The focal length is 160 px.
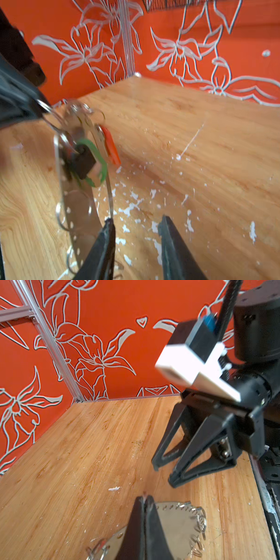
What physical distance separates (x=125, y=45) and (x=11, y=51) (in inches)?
32.79

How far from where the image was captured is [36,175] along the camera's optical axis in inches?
14.74

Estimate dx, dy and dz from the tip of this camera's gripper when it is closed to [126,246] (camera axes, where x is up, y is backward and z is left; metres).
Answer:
(-0.101, -0.143, 0.020)

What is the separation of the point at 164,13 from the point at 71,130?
739mm

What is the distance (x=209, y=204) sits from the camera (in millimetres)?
275

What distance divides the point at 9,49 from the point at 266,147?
1.567ft

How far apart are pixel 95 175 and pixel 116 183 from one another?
21.9 centimetres

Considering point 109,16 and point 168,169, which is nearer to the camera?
point 168,169

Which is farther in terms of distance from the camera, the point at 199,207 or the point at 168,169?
the point at 168,169

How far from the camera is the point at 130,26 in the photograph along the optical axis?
0.803 m

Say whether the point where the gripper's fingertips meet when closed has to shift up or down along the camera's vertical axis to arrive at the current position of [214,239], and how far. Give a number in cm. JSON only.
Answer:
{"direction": "down", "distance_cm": 8.8}

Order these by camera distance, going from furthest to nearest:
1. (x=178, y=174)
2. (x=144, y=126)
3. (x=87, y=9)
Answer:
1. (x=87, y=9)
2. (x=144, y=126)
3. (x=178, y=174)

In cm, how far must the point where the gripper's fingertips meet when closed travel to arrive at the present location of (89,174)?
4.9

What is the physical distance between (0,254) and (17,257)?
34 mm

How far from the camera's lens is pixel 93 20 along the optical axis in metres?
0.709

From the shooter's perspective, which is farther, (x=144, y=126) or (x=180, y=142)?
(x=144, y=126)

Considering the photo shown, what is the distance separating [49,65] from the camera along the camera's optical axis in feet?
2.136

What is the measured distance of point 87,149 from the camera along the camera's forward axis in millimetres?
111

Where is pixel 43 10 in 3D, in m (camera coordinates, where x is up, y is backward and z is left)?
(0.457, -0.581, 0.366)

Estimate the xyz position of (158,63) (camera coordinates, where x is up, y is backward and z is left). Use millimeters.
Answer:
(360, -779, -90)

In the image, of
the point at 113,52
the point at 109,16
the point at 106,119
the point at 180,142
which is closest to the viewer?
the point at 180,142

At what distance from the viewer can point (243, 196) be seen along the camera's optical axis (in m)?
0.279

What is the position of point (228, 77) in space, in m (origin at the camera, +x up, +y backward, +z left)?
(0.216, -0.580, -0.328)

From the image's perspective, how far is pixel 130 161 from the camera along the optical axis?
0.377m

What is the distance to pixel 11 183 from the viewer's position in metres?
0.364

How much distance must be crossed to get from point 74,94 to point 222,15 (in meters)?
0.670

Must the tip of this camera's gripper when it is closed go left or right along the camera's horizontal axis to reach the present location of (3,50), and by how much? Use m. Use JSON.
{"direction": "left", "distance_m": 0.118}
